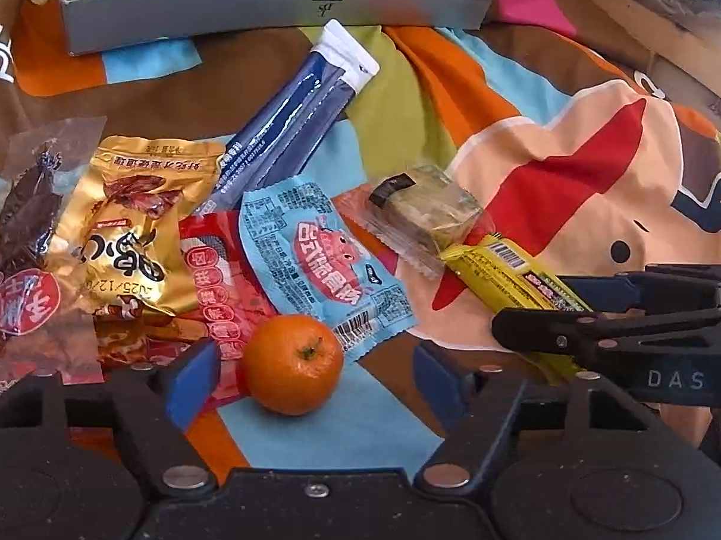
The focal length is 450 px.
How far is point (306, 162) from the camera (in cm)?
21.9
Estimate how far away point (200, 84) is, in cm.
24.0
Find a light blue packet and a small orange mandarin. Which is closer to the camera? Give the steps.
Light blue packet: at (330, 261), depth ≈ 19.4 cm
Small orange mandarin: at (292, 363), depth ≈ 14.1 cm
Comparison: 14.1 < 19.4
Answer: small orange mandarin
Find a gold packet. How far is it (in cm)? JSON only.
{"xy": [140, 225], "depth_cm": 15.7}
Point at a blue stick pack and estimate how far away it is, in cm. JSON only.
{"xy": [288, 118], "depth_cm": 21.6}
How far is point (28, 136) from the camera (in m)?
0.185
